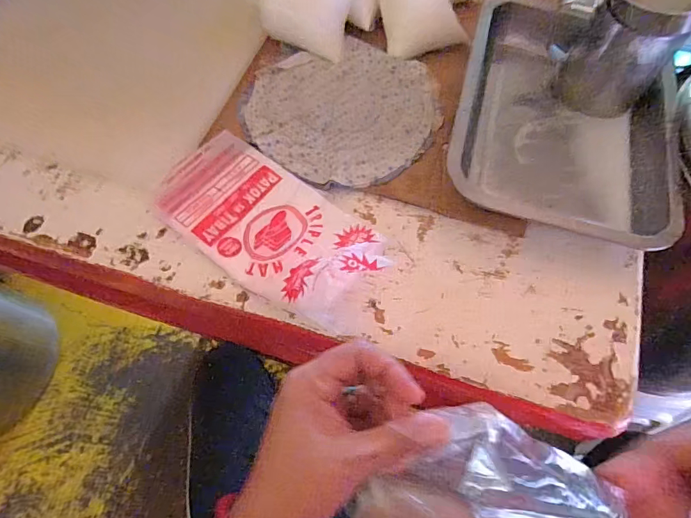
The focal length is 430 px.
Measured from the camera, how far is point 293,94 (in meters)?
0.42

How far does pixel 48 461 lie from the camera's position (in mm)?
1030

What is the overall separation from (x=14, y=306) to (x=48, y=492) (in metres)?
0.43

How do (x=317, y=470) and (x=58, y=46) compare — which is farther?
(x=58, y=46)

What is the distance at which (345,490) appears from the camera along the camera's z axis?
23.4 centimetres

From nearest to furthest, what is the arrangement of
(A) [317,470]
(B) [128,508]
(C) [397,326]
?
(A) [317,470] < (C) [397,326] < (B) [128,508]

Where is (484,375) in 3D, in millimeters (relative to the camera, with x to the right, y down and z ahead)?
(102, 85, 309)

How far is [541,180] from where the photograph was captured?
37.5 cm

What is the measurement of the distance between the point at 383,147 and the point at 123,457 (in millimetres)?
1017

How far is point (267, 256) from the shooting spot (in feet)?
1.11

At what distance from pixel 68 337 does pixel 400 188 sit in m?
1.13

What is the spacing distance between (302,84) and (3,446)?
1.15 m

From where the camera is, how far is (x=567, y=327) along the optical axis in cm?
32.2

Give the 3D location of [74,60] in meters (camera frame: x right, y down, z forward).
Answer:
(-0.361, -0.266, 0.591)

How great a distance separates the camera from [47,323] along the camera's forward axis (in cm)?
111.5

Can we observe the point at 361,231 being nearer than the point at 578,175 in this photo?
Yes

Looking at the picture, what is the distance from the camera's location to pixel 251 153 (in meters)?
0.39

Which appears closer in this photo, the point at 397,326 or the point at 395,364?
the point at 395,364

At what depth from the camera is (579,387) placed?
300 mm

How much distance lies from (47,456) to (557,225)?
1.21 metres

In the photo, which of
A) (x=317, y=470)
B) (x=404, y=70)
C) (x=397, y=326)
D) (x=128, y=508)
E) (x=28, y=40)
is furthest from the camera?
(x=128, y=508)

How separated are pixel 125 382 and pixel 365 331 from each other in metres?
1.00

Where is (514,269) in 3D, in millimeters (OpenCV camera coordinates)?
(139, 9, 345)
